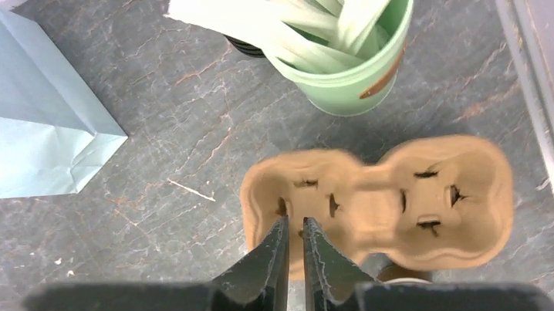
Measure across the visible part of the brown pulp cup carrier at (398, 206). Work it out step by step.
Actual size ≈ 21.7 cm
Opposite edges: (243, 221), (512, 196)
Size in the image = √((512 - 243)² + (221 - 196)²) = 270 px
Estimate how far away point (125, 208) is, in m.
0.429
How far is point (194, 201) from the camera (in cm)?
40.6
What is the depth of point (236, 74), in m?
0.386
